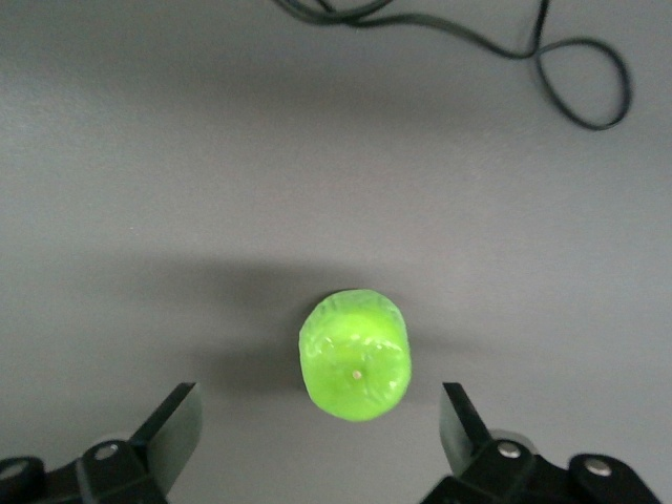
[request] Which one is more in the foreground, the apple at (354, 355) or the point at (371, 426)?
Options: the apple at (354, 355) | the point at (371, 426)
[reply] the apple at (354, 355)
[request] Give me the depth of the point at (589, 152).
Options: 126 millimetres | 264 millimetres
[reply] 264 millimetres
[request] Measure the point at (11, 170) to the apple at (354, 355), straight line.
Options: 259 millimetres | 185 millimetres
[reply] 259 millimetres
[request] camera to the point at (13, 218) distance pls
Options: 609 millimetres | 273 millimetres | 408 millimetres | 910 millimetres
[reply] 273 millimetres
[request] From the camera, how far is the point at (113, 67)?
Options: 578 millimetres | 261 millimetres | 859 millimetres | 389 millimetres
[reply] 261 millimetres
